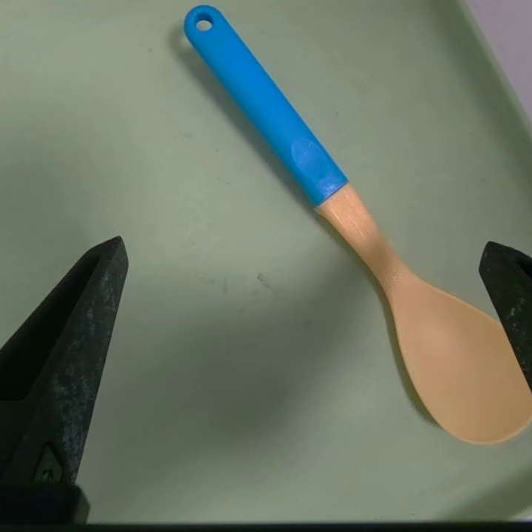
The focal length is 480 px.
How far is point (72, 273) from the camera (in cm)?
10.2
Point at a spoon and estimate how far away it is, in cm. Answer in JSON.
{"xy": [462, 364], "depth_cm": 16.9}
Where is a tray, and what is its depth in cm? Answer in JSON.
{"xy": [21, 128], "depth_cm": 17.4}
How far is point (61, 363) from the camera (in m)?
0.080
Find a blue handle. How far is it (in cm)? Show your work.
Location: (219, 45)
Opposite edges: (246, 114), (278, 89)
Size in the image = sqrt((278 - 246)^2 + (114 - 89)^2) = 41 px
Physical size: about 1.4 cm
Distance = focal length * physical size / size in the image = 480 * 1.4 / 41 = 16.4 cm
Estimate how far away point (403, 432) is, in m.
0.173
